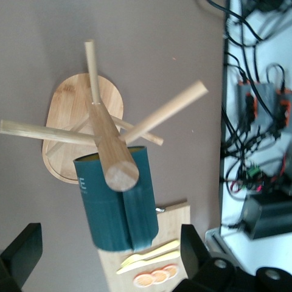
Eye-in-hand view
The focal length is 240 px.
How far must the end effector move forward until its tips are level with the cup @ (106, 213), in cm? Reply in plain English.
The axial distance from the jaws to the cup @ (106, 213) is 5.7 cm.

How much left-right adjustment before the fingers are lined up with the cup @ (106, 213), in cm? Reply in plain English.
The side-to-side move that centers the gripper on the cup @ (106, 213) is 0.8 cm to the left.

